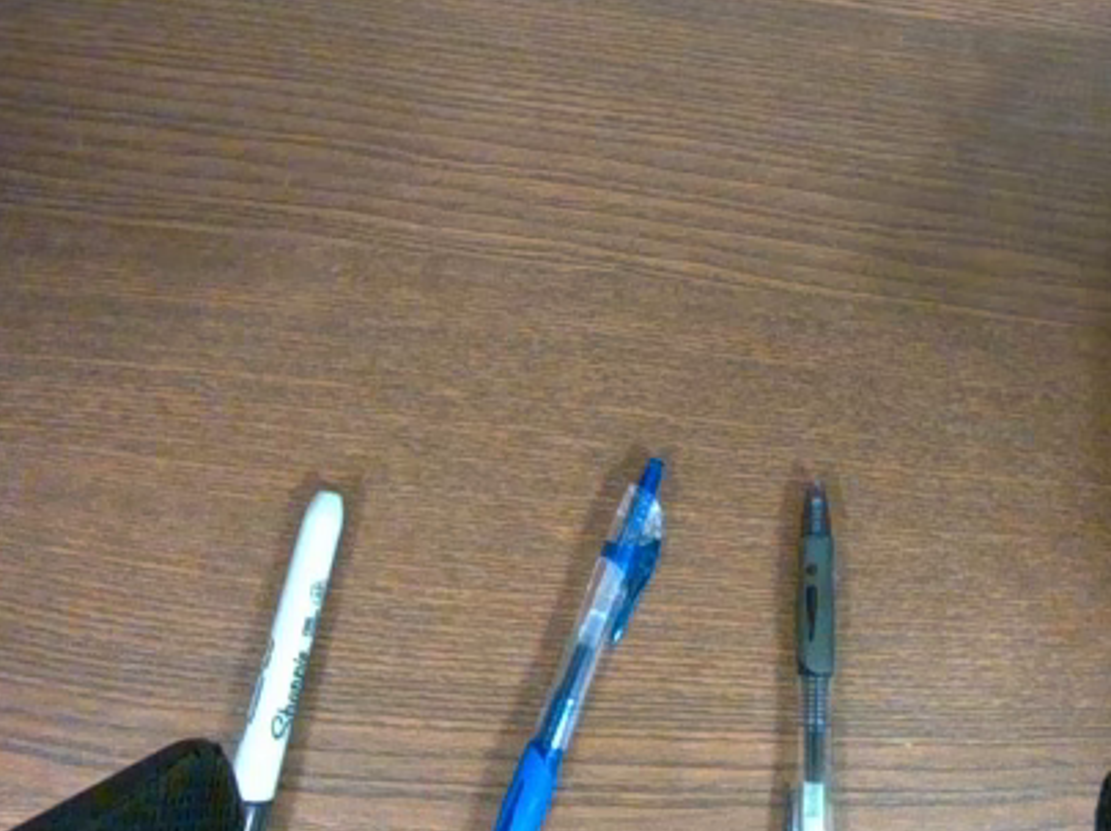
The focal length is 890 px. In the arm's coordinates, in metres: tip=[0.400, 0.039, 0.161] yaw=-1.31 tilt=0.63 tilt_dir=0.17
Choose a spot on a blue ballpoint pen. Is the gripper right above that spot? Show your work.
Blue ballpoint pen: pixel (569, 703)
Spot straight below the gripper: (642, 682)
Gap right in the image ≈ -0.021 m
Gap up in the image ≈ -0.006 m
Image right, in the arm's axes = (cos(yaw), sin(yaw)) = (cos(-1.31), sin(-1.31)) = (0.258, -0.966)
Image up, in the arm's axes = (-sin(yaw), cos(yaw)) = (0.966, 0.258)
Move = gap right × image right + gap up × image up = -0.021 × (0.258, -0.966) + (-0.006) × (0.966, 0.258) = (-0.011, 0.019) m
Goal = tip + move = (0.400, 0.039) + (-0.011, 0.019) = (0.389, 0.058) m
Distance to move = √((-0.011)² + 0.019²) = 0.022 m
Lined up (within 0.02 m)? 0.022 ≥ 0.02, so no
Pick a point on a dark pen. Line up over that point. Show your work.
Dark pen: pixel (807, 717)
Spot straight below the gripper: (642, 682)
Gap right in the image ≈ 0.049 m
Gap up in the image ≈ -0.010 m
Image right, in the arm's axes = (cos(yaw), sin(yaw)) = (cos(-1.31), sin(-1.31)) = (0.258, -0.966)
Image up, in the arm's axes = (-sin(yaw), cos(yaw)) = (0.966, 0.258)
Move = gap right × image right + gap up × image up = 0.049 × (0.258, -0.966) + (-0.010) × (0.966, 0.258) = (0.003, -0.050) m
Goal = tip + move = (0.400, 0.039) + (0.003, -0.050) = (0.403, -0.011) m
Distance to move = √(0.003² + (-0.050)²) = 0.050 m
Lined up before the move (within 0.02 m)? 0.050 ≥ 0.02, so no
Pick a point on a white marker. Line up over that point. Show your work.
White marker: pixel (292, 648)
Spot straight below the gripper: (642, 682)
Gap right in the image ≈ -0.098 m
Gap up in the image ≈ 0.010 m
Image right, in the arm's axes = (cos(yaw), sin(yaw)) = (cos(-1.31), sin(-1.31)) = (0.258, -0.966)
Image up, in the arm's axes = (-sin(yaw), cos(yaw)) = (0.966, 0.258)
Move = gap right × image right + gap up × image up = -0.098 × (0.258, -0.966) + 0.010 × (0.966, 0.258) = (-0.016, 0.097) m
Goal = tip + move = (0.400, 0.039) + (-0.016, 0.097) = (0.384, 0.136) m
Distance to move = √((-0.016)² + 0.097²) = 0.098 m
Lined up before the move (within 0.02 m)? 0.098 ≥ 0.02, so no
